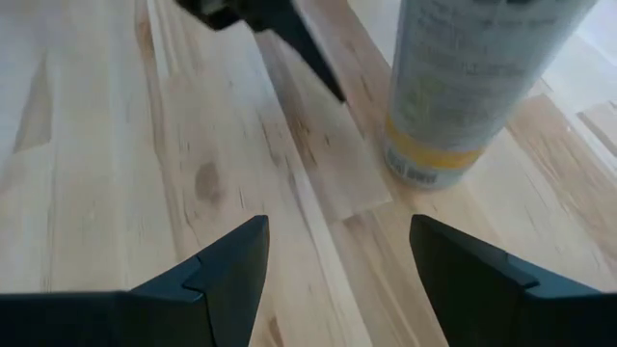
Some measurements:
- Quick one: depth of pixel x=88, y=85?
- Around 27.0 cm.
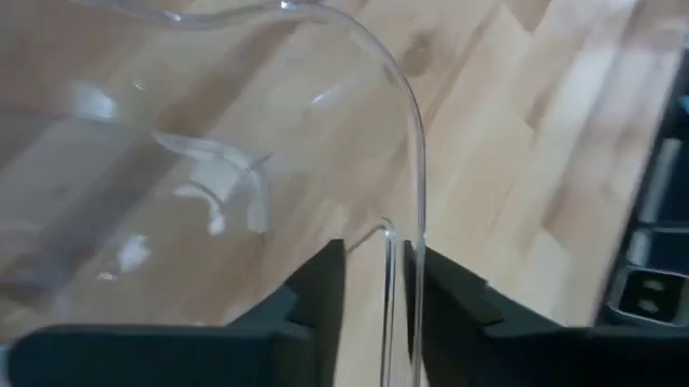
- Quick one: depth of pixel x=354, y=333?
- Around 18.6 cm.
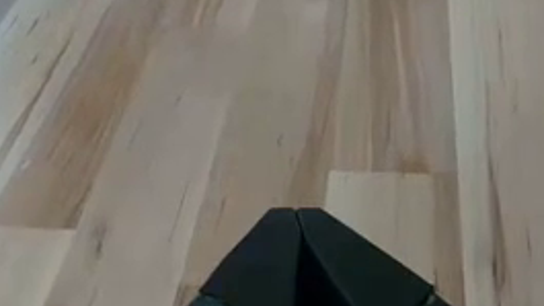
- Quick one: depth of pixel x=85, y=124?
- Around 27.2 cm.
